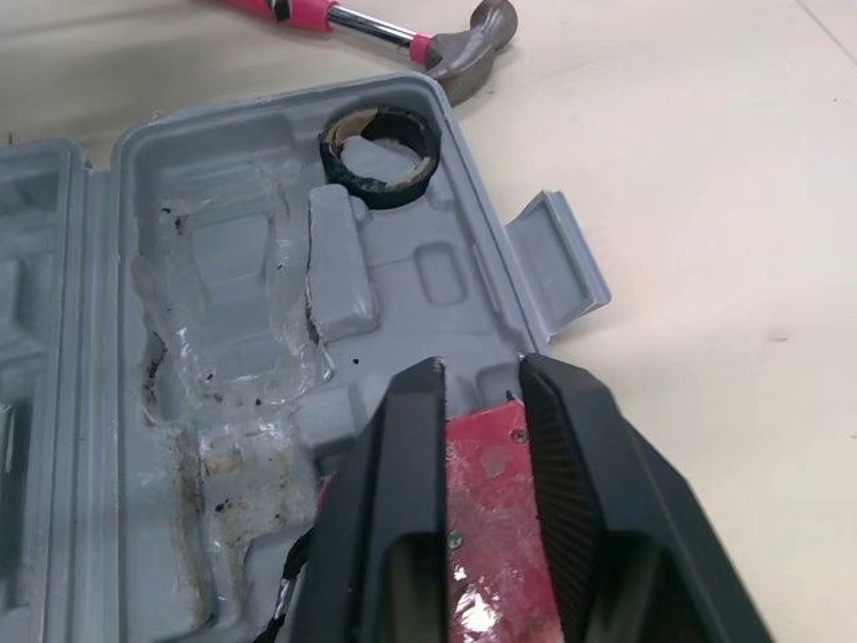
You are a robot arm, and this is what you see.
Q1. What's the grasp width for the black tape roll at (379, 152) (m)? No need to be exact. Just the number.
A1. 0.04

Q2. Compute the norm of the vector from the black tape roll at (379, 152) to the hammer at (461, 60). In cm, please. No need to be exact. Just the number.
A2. 6

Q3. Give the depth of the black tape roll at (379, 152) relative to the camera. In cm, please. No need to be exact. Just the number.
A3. 20

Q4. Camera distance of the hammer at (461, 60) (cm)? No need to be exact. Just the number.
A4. 22

